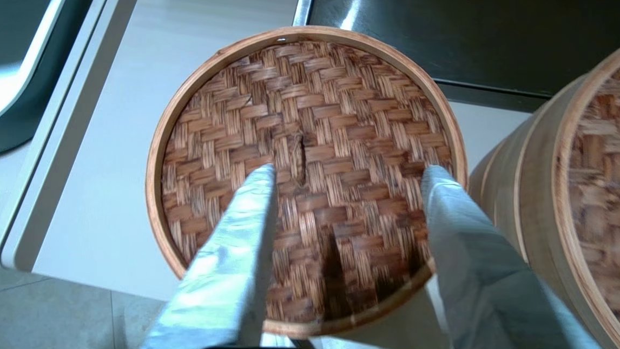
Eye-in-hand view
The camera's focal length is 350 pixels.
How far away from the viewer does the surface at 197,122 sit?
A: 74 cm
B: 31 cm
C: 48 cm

B

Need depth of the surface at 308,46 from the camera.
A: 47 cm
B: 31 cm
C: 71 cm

B

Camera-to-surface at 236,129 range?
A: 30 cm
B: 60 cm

A

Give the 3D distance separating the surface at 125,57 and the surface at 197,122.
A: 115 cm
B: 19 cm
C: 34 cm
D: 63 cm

B

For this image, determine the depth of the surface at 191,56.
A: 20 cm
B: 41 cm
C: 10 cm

B

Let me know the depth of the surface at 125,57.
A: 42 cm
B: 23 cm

A

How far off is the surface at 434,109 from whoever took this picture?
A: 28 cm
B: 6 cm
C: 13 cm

A

